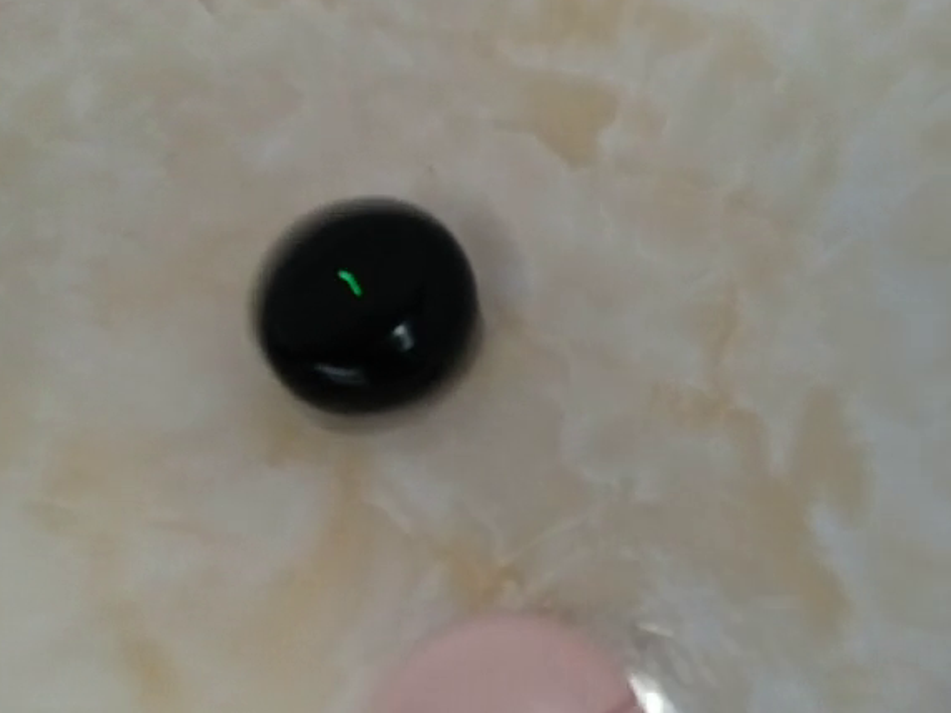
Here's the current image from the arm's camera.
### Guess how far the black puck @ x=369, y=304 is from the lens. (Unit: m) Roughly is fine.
about 0.17 meters

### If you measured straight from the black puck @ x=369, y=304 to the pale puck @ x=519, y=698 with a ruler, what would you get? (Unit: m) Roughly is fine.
about 0.08 meters

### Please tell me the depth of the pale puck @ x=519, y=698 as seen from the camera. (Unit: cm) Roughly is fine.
about 15 centimeters

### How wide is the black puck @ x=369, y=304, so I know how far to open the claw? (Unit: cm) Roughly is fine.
about 5 centimeters

